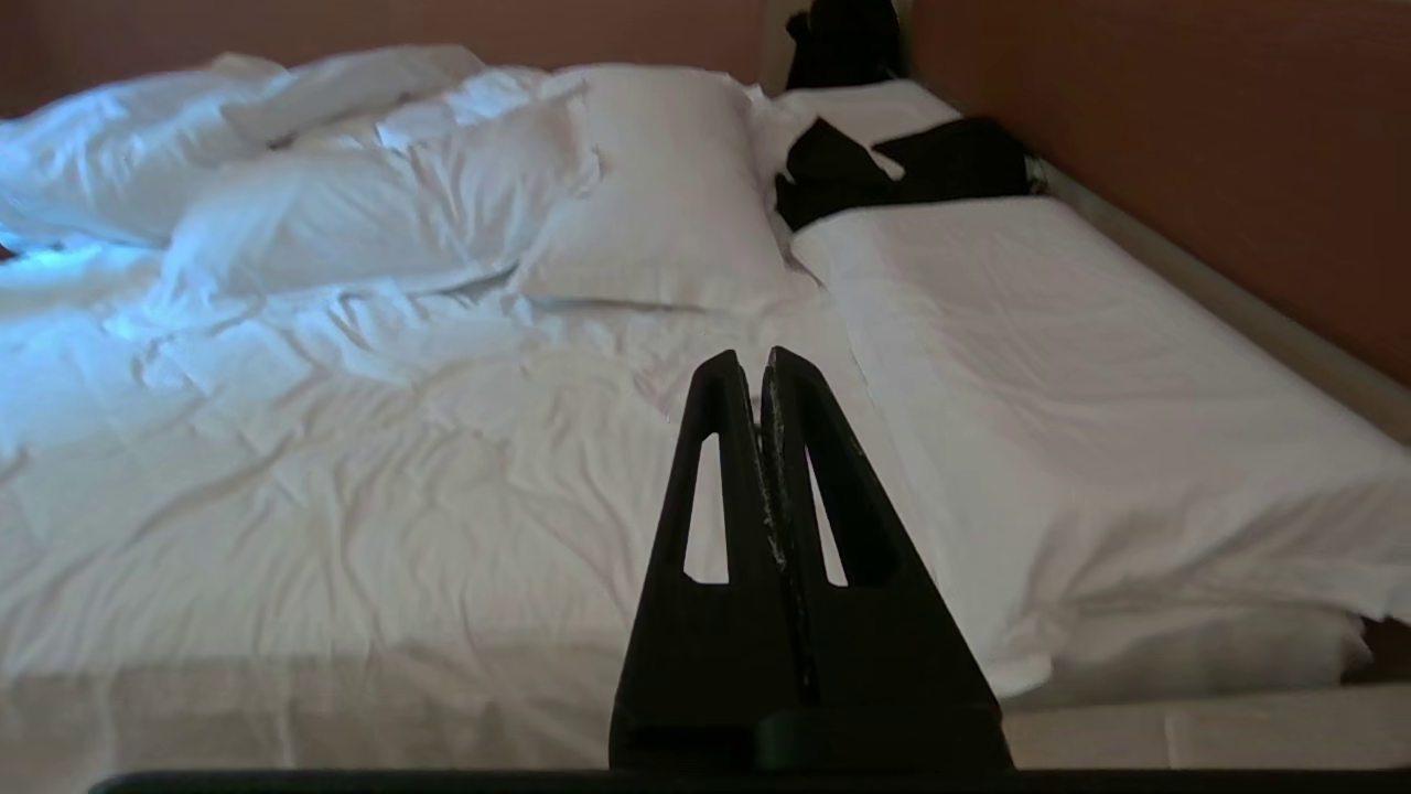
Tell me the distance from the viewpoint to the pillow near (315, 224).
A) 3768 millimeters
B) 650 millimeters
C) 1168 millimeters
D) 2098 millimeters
C)
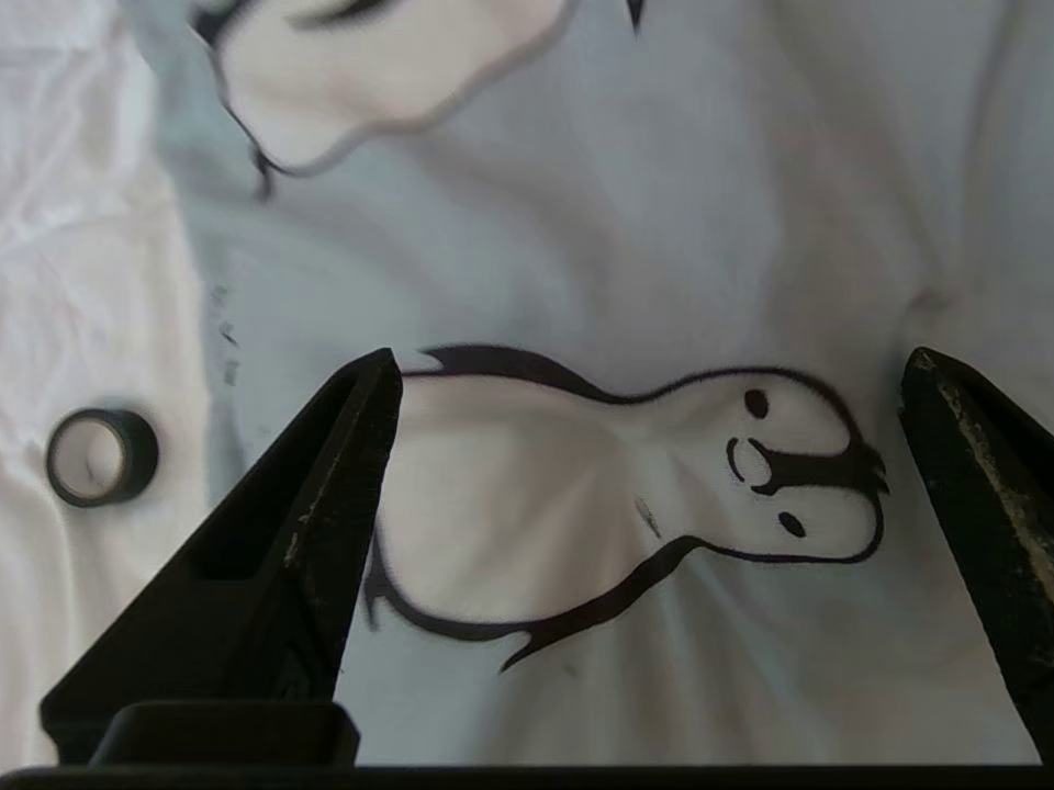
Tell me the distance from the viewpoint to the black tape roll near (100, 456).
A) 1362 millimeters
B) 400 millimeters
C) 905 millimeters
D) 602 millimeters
B)
